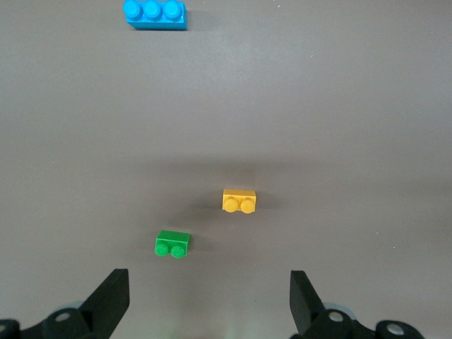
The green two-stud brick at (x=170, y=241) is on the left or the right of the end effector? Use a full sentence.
Compared with the jaws, the green two-stud brick at (x=170, y=241) is off to the left.

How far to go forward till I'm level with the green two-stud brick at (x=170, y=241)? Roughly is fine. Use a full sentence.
Moving straight along its axis, the tool tip reaches the level of the green two-stud brick at (x=170, y=241) after 37cm.

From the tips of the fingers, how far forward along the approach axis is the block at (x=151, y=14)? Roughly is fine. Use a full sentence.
The remaining forward travel before the fingers are even with the block at (x=151, y=14) is 29cm.

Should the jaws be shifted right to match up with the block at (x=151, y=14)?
No.

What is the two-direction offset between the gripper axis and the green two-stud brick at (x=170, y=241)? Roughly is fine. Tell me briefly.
Shift 10cm to the left and 11cm down.

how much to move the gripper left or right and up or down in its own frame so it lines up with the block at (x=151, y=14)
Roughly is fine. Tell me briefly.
Go 11cm to the left and 29cm up.

